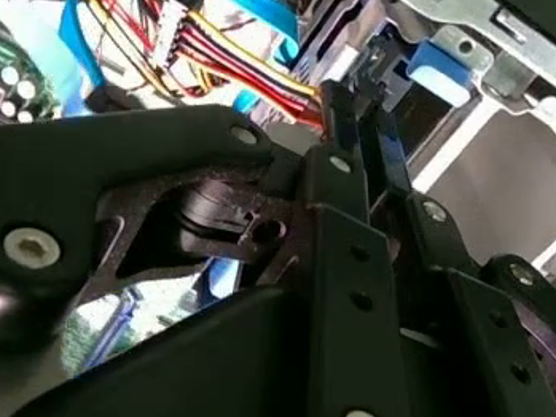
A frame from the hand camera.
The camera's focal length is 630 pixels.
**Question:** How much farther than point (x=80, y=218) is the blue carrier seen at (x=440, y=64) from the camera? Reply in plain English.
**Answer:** Around 7.9 cm, I think.

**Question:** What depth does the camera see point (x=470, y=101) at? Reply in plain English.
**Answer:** Estimated at 17.1 cm.

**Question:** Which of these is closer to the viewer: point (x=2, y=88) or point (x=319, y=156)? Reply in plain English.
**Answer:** It looks like point (x=319, y=156) is nearer.

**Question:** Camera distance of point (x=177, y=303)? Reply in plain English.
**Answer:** That's 39.1 cm.

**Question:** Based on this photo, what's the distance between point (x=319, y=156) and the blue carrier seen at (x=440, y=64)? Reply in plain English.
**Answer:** Somewhere around 5.5 cm.

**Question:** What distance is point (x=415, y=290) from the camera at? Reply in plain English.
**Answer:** Its depth is about 10.7 cm.

